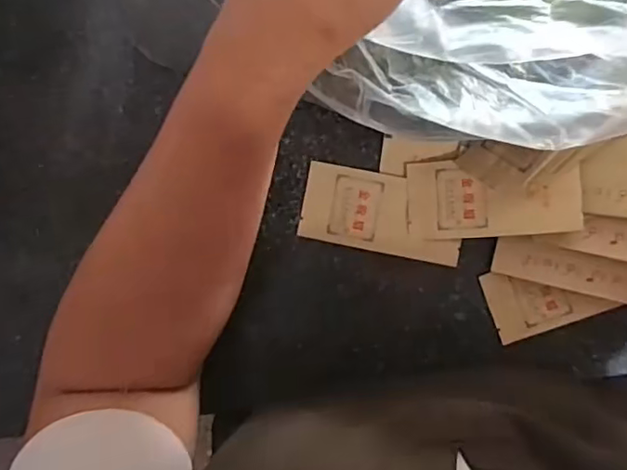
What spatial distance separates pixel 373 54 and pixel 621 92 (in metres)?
0.112

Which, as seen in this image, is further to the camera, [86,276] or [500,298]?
[500,298]

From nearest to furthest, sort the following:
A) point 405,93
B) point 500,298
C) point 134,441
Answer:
point 405,93 < point 134,441 < point 500,298

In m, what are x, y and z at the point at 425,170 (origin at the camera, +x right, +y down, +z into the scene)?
(0.078, -0.044, 0.372)

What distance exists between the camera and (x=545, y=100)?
23.4 centimetres

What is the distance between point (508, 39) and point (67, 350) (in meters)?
0.258

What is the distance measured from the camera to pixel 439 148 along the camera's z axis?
1.228ft

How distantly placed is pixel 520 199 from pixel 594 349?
0.417ft

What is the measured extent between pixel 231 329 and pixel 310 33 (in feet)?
0.811

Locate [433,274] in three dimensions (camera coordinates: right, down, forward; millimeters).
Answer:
(85, 27, 382)

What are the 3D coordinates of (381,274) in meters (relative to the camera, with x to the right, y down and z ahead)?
(0.049, 0.027, 0.384)

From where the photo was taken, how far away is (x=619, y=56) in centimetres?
21.3

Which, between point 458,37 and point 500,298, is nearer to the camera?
point 458,37

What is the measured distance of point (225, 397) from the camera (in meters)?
0.383

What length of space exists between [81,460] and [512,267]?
0.272m

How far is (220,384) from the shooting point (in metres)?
0.385

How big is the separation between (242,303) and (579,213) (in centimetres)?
22.6

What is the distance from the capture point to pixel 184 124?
22.5 centimetres

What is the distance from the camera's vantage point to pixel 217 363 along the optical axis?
0.388 metres

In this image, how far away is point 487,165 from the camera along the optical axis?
351 millimetres

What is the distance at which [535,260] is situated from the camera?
36.7 centimetres

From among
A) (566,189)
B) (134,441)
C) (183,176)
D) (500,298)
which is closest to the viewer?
(183,176)

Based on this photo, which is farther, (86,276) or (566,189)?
(566,189)
